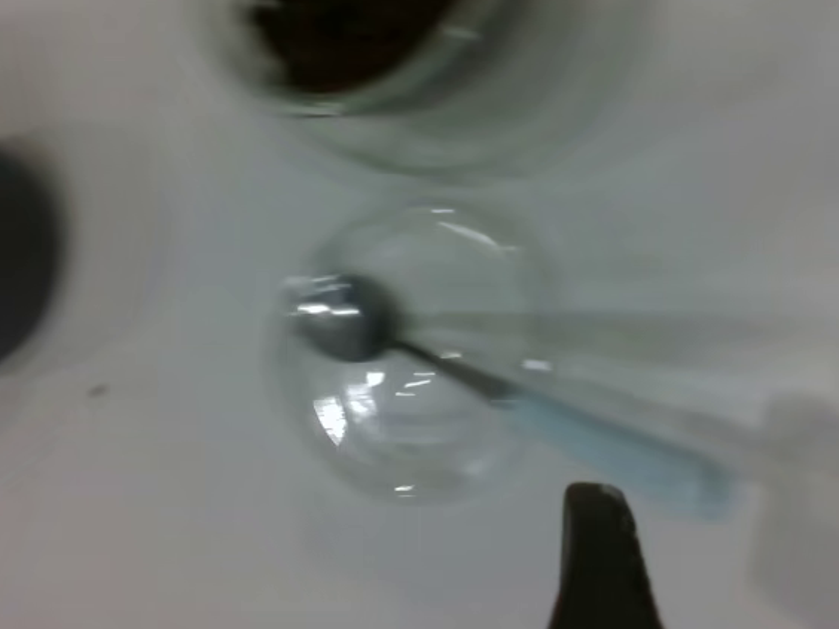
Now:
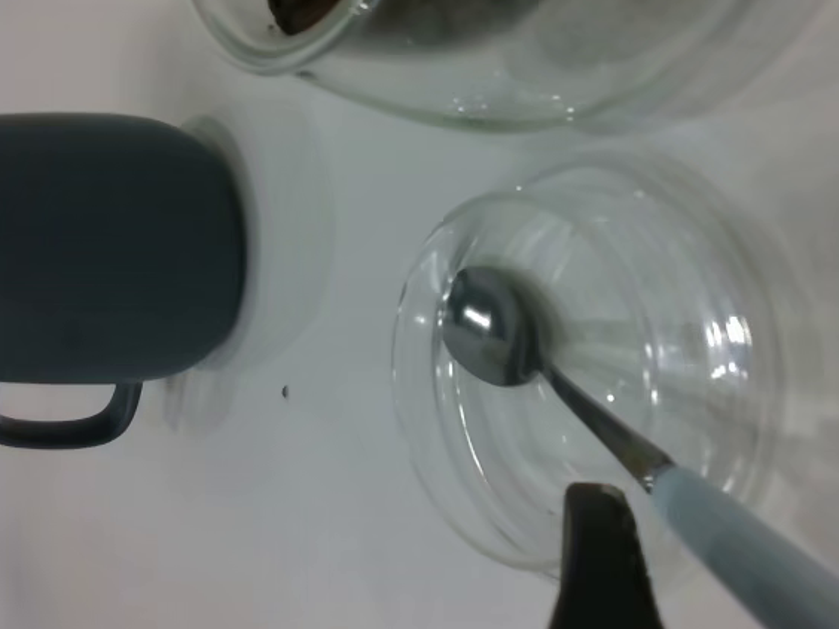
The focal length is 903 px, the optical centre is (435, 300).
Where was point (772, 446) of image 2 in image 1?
[565, 389]
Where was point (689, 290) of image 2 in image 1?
[511, 290]
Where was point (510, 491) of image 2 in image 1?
[357, 445]
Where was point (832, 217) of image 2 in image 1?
[606, 245]
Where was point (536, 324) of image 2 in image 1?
[389, 316]
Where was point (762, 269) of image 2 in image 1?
[561, 276]
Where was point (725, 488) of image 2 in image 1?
[532, 420]
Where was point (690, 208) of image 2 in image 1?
[513, 237]
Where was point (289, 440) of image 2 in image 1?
[103, 434]
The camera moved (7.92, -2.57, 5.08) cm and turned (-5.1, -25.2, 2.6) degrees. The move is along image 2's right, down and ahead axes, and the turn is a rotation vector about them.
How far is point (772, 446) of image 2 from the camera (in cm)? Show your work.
In image 1: (565, 389)
Lens distortion: small
Without the rotation = (565, 389) rotated by (5.1, 25.2, -2.6) degrees = (1031, 299)
Disparity in x = 1031 − 772 = 259 px
Pixels from centre = 1031 − 435 = 596 px
Depth = (focal length × move right − pixels from centre × move ahead) / disparity = (903 × 7.92 − 596 × 5.08) / 259 = (7151.76 − 3027.68) / 259 = 4124.08 / 259 = 15.9 cm
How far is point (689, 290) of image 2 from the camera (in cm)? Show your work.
In image 1: (511, 290)
Lens distortion: small
Without the rotation = (511, 290) rotated by (5.1, 25.2, -2.6) degrees = (956, 186)
Disparity in x = 956 − 689 = 267 px
Pixels from centre = 956 − 435 = 521 px
Depth = (focal length × move right − pixels from centre × move ahead) / disparity = (903 × 7.92 − 521 × 5.08) / 267 = (7151.76 − 2646.68) / 267 = 4505.08 / 267 = 16.9 cm
